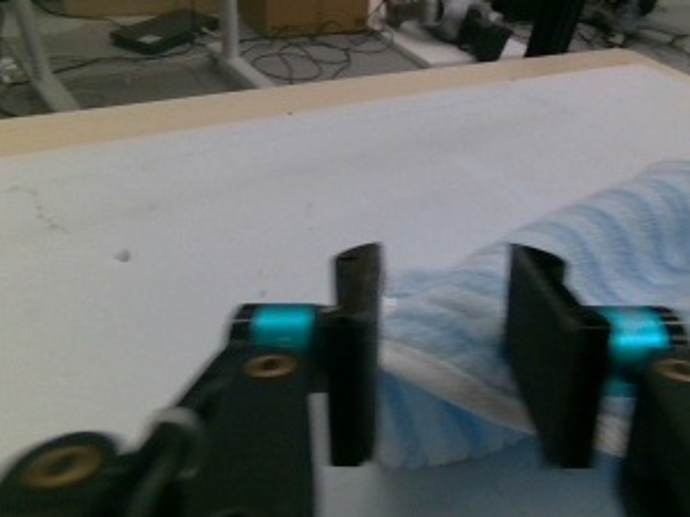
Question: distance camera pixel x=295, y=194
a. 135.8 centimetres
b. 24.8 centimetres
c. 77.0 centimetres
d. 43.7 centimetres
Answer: b

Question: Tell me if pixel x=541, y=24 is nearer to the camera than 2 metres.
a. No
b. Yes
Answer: b

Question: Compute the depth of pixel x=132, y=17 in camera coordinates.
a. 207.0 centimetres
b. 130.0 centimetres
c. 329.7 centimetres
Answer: a

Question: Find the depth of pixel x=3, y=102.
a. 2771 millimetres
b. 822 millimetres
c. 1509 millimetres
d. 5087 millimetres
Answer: c

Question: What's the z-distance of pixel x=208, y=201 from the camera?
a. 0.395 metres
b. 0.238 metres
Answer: b

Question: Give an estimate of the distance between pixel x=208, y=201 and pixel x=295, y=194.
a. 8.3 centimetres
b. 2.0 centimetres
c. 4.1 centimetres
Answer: c

